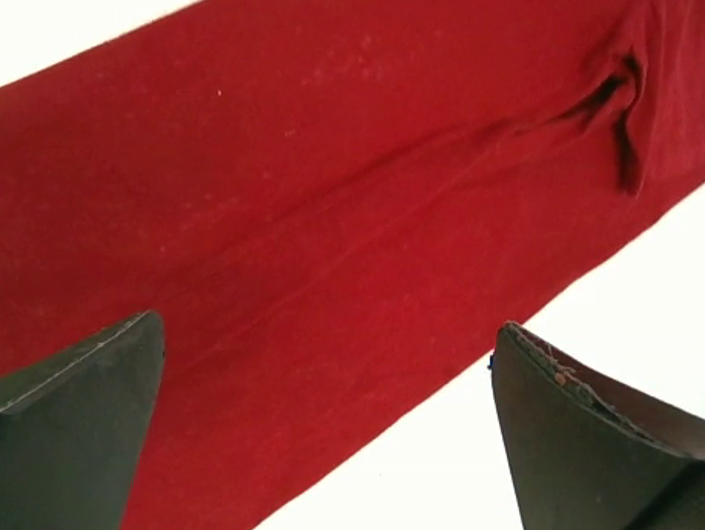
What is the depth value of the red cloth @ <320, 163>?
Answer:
About 27.1 centimeters.
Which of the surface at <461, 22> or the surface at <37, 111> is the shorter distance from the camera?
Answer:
The surface at <37, 111> is closer.
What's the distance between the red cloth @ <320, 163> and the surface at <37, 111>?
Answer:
11.5 centimeters
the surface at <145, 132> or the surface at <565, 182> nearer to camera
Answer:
Should be the surface at <145, 132>.
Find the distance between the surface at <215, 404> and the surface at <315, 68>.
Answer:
It comes to 15.5 centimeters.
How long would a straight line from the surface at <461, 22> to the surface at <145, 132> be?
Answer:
They're about 16.1 centimeters apart.
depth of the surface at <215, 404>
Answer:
Estimated at 27.3 centimeters.
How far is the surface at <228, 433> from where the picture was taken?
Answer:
I'd estimate 28.0 centimeters.
